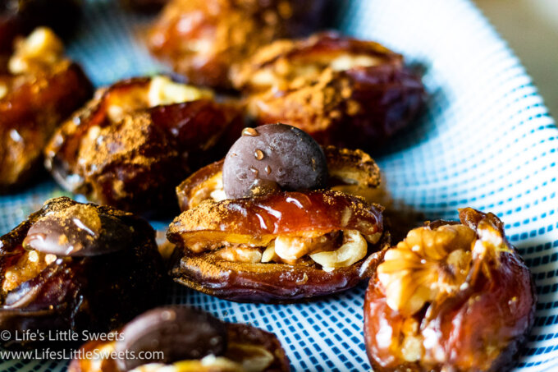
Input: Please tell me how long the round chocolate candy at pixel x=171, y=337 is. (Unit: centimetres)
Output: 2.0
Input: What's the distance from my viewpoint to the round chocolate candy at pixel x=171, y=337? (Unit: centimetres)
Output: 13.7
